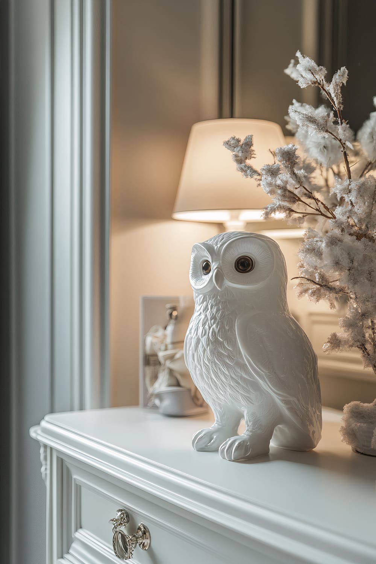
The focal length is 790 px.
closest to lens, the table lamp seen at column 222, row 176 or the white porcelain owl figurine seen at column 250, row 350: The white porcelain owl figurine.
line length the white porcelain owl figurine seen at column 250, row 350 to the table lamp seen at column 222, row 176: 0.5 metres.
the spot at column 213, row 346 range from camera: 1.1 metres.
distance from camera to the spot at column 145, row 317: 1.4 metres.
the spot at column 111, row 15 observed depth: 1.5 metres.
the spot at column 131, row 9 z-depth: 1.5 metres.
